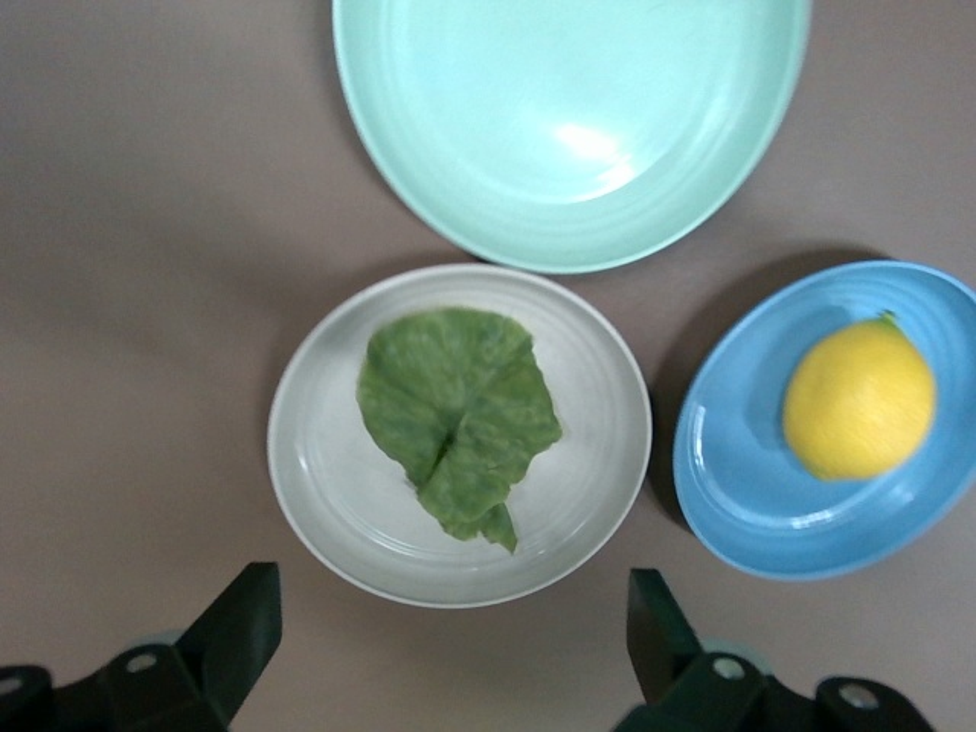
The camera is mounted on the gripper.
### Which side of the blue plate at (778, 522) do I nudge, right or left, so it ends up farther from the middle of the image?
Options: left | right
left

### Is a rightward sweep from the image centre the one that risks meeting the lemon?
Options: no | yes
yes

